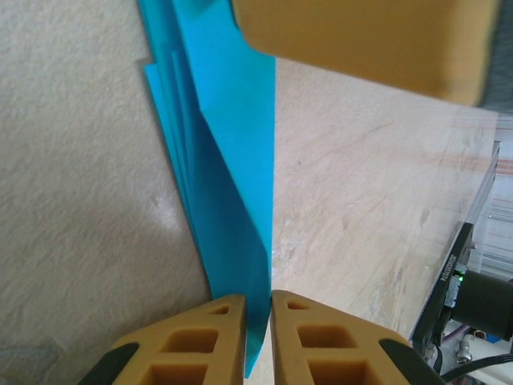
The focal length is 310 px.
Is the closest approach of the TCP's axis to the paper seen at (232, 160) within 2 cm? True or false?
false
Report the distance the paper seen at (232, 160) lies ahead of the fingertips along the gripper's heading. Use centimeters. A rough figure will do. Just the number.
1
